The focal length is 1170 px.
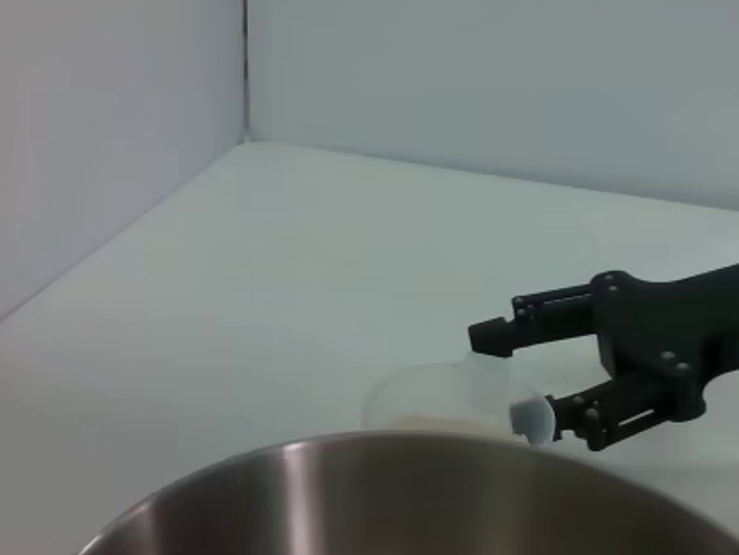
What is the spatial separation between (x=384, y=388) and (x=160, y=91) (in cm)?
29.1

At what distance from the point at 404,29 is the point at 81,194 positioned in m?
0.27

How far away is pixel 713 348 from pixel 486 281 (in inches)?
9.49

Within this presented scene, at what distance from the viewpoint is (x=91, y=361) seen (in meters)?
0.60

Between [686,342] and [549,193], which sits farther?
[549,193]

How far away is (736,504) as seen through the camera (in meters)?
0.51

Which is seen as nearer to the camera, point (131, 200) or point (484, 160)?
point (131, 200)

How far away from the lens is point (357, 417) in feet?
1.84

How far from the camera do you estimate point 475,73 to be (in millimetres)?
829

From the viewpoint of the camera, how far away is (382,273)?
2.301ft

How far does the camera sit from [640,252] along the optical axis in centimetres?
73.9

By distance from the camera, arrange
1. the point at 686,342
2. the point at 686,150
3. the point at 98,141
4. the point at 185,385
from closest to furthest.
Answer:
the point at 686,342 → the point at 185,385 → the point at 98,141 → the point at 686,150

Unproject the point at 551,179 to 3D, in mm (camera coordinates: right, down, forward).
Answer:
(130, -70, 843)

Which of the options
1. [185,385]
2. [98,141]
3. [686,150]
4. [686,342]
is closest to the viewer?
[686,342]

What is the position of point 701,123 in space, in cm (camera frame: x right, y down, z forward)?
(22.3, -10.3, 79.8)

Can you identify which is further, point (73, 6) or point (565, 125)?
point (565, 125)

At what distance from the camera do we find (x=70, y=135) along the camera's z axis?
664 mm

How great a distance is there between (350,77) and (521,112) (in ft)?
0.42

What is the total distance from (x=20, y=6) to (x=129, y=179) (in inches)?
6.35

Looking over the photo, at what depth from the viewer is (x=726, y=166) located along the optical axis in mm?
804

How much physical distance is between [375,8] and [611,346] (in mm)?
426

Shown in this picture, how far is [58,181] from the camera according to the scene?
2.171 feet

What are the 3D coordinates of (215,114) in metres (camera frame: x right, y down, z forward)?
(-0.110, -0.117, 0.843)
